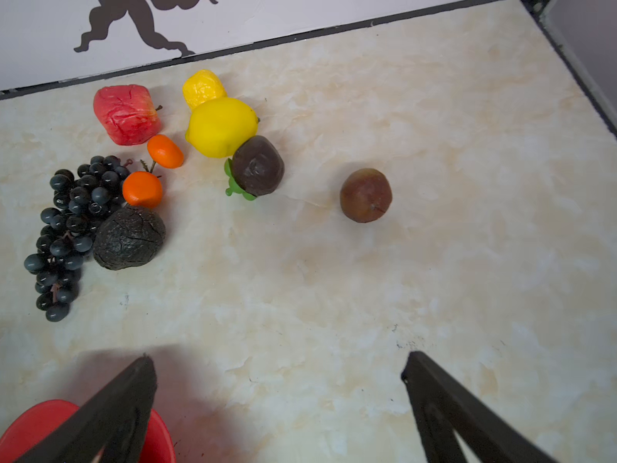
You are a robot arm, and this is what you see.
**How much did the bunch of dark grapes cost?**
The photo doesn't show what the grapes cost.

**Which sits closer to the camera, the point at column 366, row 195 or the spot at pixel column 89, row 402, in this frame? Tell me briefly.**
I'd say the spot at pixel column 89, row 402.

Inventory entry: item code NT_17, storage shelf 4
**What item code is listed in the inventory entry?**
The item code listed is NT_17.

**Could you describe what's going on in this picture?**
Several fruits, or lifelike models of them, are grouped toward the upper left, including dark grapes, a red one, two yellow ones and two small orange ones, while a round brown one sits apart from the rest. Two dark gripper fingers reach in from the bottom edge, and part of a red object shows in the lower left corner.

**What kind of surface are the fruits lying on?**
A pale cream, marble-patterned surface

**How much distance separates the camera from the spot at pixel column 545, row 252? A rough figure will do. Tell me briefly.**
Approximately 276 millimeters.

